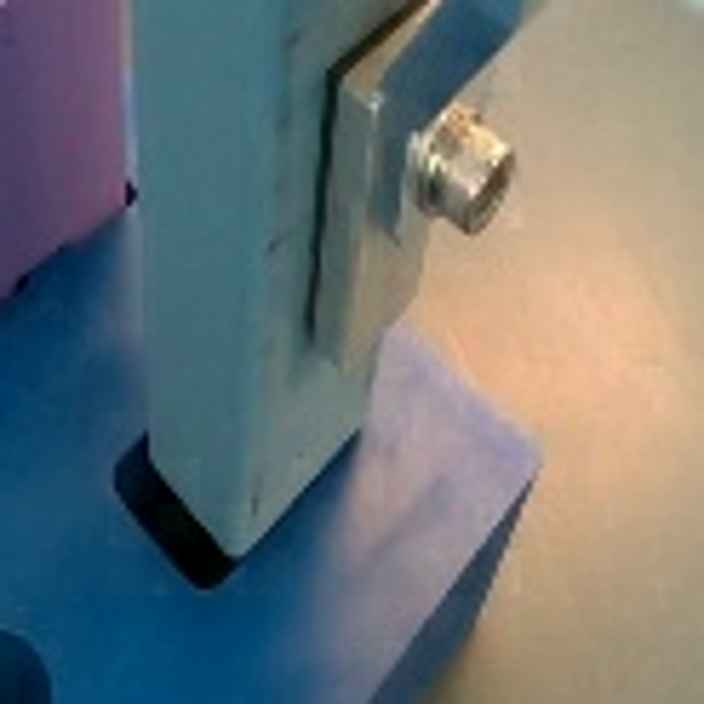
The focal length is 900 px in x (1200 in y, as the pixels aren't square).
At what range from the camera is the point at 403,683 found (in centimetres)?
17.4

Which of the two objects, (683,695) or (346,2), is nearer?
(346,2)

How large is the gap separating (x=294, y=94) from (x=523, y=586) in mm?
143

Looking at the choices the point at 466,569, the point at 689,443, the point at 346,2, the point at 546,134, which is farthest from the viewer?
the point at 546,134

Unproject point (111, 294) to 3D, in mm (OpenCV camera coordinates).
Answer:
(-52, -9, 192)

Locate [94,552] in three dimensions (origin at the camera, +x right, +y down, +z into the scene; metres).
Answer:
(-0.047, 0.028, 0.159)

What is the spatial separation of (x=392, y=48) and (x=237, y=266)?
32 millimetres

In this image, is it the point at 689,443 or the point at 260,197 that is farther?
the point at 689,443

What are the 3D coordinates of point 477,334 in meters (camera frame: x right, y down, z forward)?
(0.037, -0.004, 0.274)

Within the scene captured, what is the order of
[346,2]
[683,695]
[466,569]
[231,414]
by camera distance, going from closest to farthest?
[346,2] < [231,414] < [466,569] < [683,695]

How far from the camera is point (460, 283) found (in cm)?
28.4

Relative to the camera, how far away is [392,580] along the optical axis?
16.7cm

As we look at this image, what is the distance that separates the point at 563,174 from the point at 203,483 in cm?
19.6

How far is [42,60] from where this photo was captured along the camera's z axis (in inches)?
6.61

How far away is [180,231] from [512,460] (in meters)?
0.083

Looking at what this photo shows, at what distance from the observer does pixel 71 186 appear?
0.619 feet

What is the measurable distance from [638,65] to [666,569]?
174 millimetres

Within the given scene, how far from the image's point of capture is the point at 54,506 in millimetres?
162

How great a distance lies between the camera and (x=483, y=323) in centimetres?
27.7

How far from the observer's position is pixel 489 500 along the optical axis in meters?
0.181

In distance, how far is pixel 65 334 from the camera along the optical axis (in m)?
0.184

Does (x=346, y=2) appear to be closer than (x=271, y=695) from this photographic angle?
Yes
